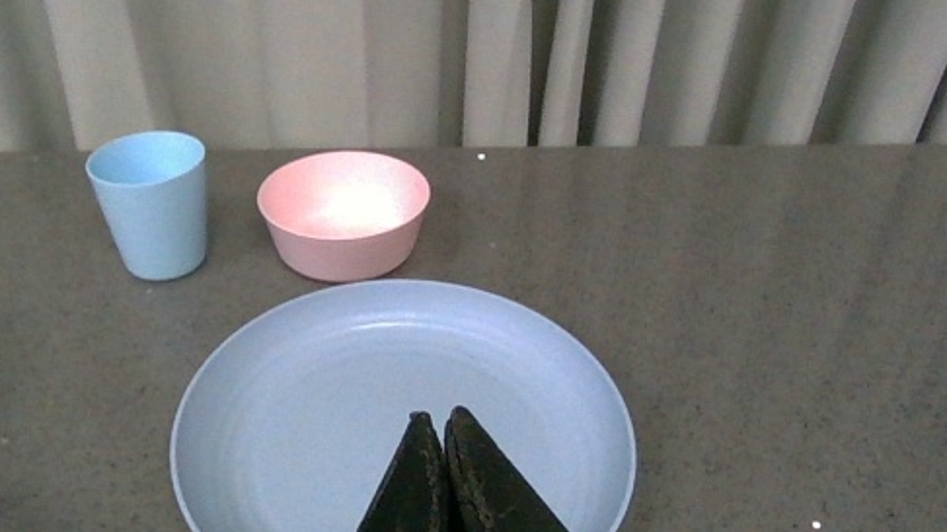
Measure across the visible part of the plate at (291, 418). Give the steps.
True size ≈ 22.4 cm
Edge pixels: (174, 484), (616, 389)
Size in pixels = √((616 - 174)² + (484 - 389)²) = 452 px
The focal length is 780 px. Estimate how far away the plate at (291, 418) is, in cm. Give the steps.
Distance = focal length · true size / size in pixels = 780 · 22.4 / 452 = 38.7 cm
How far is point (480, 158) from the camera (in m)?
0.686
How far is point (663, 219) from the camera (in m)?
0.596
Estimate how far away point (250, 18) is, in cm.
65.7
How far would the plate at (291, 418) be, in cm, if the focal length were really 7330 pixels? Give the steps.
Distance = focal length · true size / size in pixels = 7330 · 22.4 / 452 = 363.3 cm
